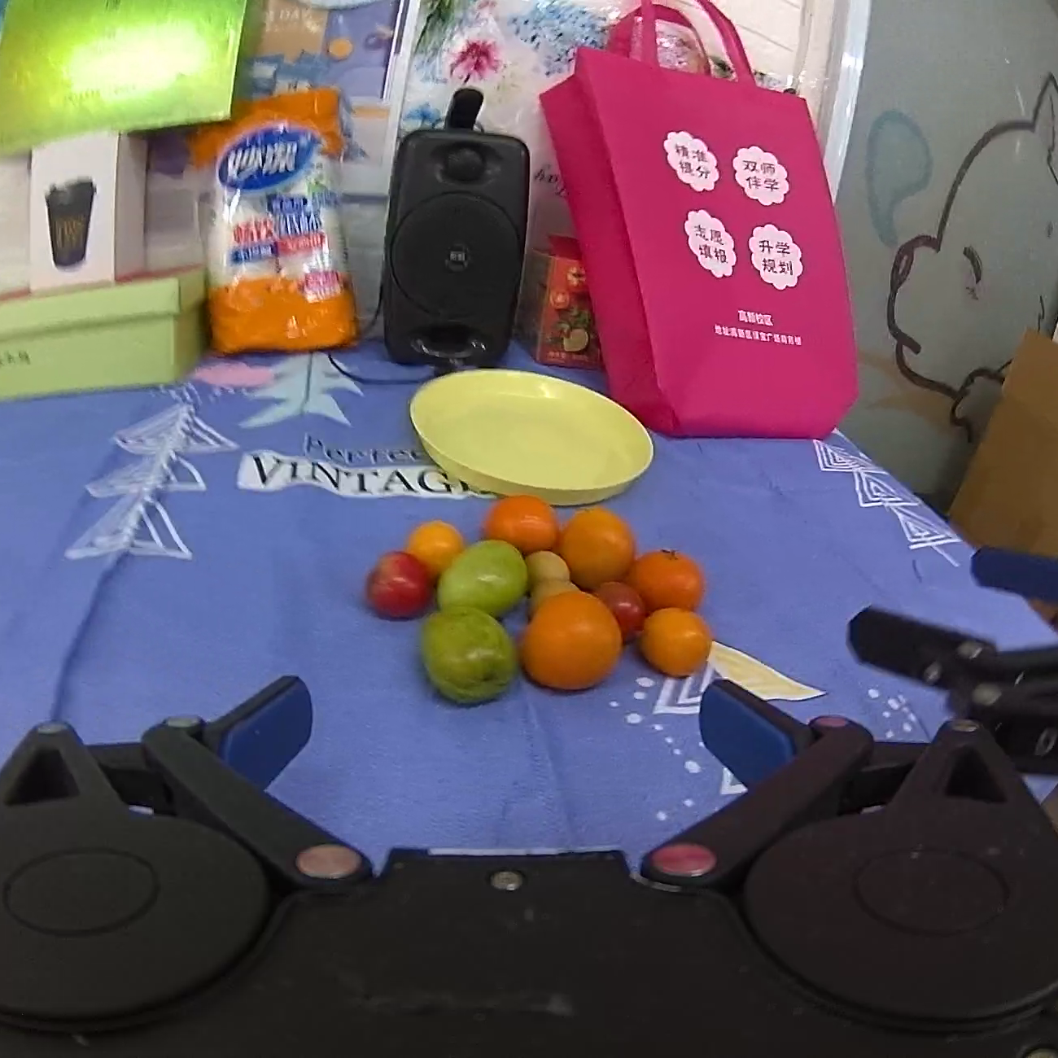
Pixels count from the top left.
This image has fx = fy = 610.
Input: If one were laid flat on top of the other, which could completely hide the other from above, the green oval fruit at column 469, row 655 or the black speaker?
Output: The black speaker
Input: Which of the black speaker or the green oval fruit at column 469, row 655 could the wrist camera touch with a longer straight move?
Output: The black speaker
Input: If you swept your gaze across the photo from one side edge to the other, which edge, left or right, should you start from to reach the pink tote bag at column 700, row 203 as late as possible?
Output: Left
